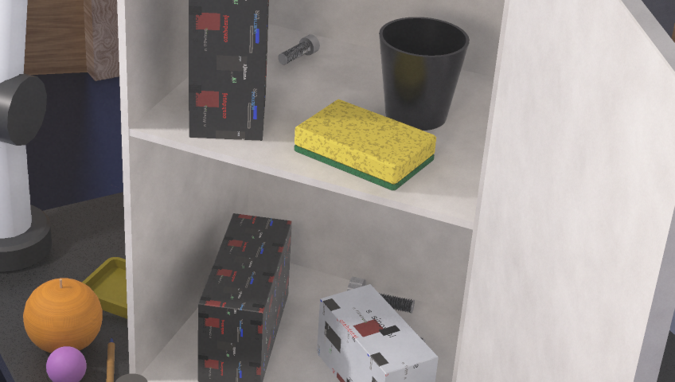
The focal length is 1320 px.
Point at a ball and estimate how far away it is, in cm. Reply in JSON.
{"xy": [66, 364], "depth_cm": 131.4}
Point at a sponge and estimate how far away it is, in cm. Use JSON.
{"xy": [365, 144], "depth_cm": 113.4}
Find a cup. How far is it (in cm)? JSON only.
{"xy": [421, 76], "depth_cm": 117.0}
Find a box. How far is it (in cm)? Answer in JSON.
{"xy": [371, 341], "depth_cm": 130.0}
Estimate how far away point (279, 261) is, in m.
1.362
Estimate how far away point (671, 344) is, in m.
1.453
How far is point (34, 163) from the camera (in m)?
3.376
